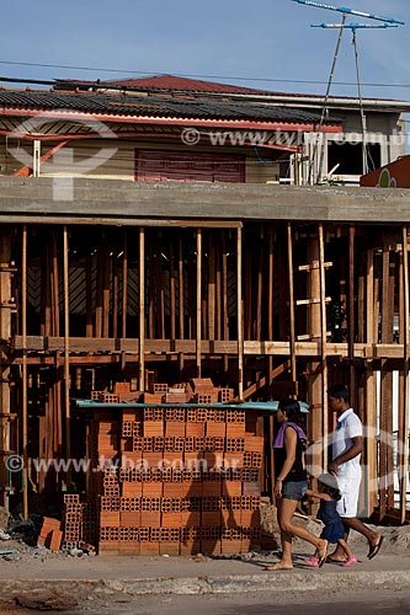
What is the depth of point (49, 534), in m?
12.578
